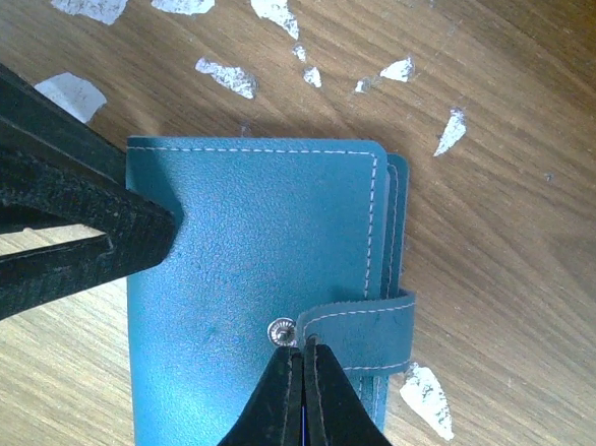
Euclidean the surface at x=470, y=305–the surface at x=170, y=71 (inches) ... 4.7
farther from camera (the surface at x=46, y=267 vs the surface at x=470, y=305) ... surface at x=470, y=305
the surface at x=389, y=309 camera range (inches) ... 4.2
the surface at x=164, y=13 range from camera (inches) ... 4.7
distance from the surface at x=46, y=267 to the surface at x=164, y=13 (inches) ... 3.2
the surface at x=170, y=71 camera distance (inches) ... 4.8
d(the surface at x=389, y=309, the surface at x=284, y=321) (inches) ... 1.1
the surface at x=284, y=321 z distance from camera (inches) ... 4.2
